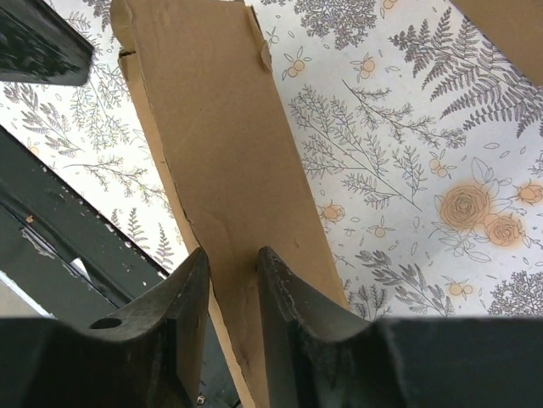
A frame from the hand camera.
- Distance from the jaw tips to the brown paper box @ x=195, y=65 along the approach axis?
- 4.5 centimeters along the approach axis.
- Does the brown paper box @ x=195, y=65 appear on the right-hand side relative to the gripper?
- No
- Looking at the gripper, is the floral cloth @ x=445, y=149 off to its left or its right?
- Looks like right.
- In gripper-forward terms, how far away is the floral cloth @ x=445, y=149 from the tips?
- It's 16.6 centimeters.
